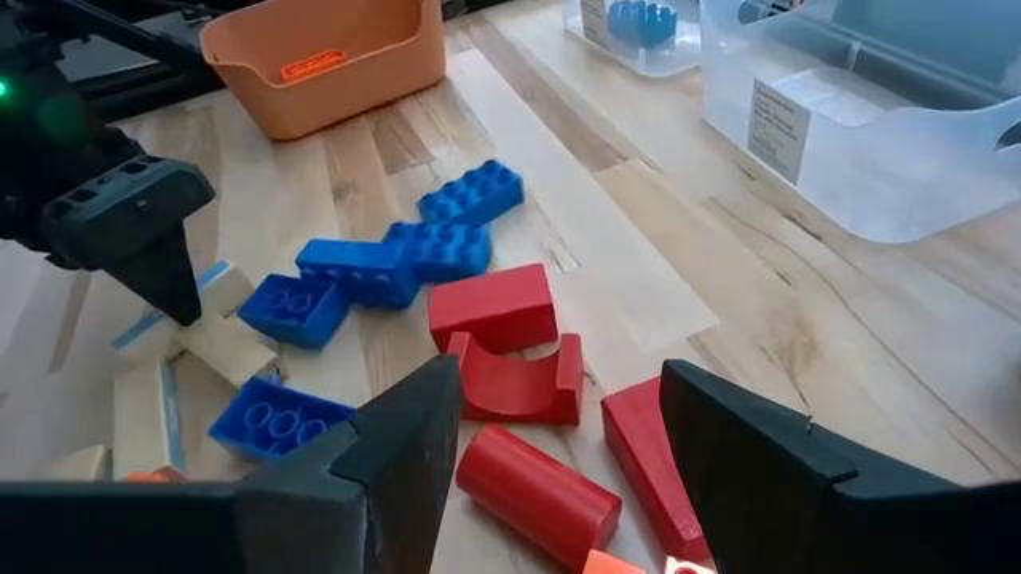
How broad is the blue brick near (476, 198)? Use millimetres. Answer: 35 mm
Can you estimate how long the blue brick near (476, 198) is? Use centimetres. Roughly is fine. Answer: 7 cm
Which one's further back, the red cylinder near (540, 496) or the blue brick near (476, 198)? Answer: the blue brick
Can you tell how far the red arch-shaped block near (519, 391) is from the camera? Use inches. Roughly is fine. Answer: 9 in
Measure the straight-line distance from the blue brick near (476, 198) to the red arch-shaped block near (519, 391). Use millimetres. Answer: 144 mm
